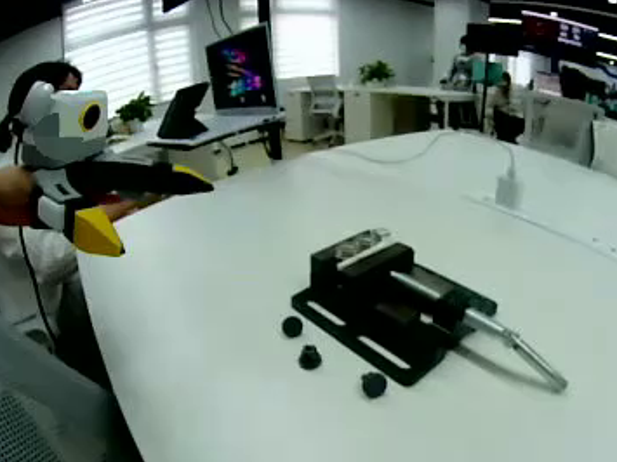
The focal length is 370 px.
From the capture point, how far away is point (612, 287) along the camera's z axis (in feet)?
1.081

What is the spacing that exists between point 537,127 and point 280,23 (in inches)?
145.05

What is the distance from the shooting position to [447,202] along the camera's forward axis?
1.898 ft

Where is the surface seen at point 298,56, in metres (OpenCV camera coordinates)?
(-0.210, -2.399, 4.624)

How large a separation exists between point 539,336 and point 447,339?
0.102 m

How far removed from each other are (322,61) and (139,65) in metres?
2.373

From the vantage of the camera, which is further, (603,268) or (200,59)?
(200,59)

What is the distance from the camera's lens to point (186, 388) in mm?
264

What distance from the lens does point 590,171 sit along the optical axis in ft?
2.793

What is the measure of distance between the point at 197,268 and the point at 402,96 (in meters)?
4.266

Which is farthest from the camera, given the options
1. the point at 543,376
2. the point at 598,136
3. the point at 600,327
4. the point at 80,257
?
the point at 598,136

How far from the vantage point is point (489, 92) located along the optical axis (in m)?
4.042

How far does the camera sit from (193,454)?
207mm

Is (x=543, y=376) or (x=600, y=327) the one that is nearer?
(x=543, y=376)

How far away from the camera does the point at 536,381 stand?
0.746ft

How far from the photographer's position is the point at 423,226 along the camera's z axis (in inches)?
19.46

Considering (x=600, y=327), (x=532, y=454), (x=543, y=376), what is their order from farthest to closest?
(x=600, y=327) > (x=543, y=376) > (x=532, y=454)

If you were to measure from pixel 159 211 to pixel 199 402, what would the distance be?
0.506 meters

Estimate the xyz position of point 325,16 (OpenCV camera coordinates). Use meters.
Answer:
(0.122, -3.105, 4.623)

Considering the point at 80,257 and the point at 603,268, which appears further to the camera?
the point at 80,257

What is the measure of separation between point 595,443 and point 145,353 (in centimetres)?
38.4

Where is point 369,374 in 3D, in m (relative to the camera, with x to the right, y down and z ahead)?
(0.043, 0.102, 0.245)

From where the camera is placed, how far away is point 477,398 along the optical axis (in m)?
0.223
